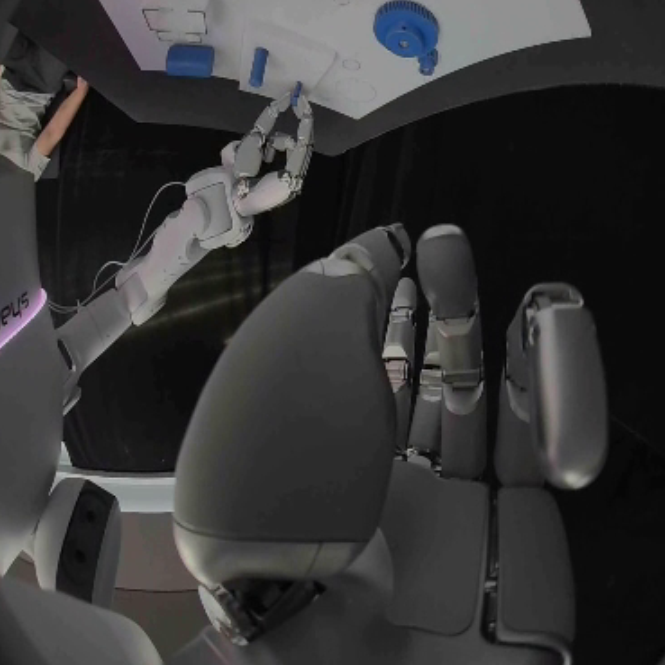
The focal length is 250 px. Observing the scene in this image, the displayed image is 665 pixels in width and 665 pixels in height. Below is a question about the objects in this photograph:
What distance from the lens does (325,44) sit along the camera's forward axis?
7.73 inches

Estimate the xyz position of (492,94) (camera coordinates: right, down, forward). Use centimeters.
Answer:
(19.2, -23.4, 19.8)

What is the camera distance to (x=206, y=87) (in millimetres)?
328

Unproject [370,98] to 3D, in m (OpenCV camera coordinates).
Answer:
(0.051, -0.284, 0.299)

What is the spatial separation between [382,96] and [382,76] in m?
0.05

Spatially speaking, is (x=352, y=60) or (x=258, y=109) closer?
(x=352, y=60)

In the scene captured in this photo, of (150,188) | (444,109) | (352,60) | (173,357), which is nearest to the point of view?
(352,60)

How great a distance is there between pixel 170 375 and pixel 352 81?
1319 millimetres

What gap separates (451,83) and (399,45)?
0.369 feet

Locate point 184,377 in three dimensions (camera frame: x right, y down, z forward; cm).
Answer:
(-77.8, 19.5, 115.6)

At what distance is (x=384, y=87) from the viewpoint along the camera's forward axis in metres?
0.26

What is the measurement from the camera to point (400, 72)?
221 millimetres

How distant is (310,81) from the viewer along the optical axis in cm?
26.5

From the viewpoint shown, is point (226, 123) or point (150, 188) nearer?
point (226, 123)

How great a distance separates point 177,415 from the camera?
119.9 cm

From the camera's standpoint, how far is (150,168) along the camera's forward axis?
2.861ft

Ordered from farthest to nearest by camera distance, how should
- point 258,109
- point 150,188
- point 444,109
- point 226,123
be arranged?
point 150,188
point 226,123
point 258,109
point 444,109

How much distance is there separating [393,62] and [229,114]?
16.59 inches

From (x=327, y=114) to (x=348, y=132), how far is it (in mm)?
89

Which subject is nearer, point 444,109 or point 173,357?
point 444,109

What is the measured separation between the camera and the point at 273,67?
237mm

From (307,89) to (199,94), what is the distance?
0.836 ft

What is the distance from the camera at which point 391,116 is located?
35.4cm
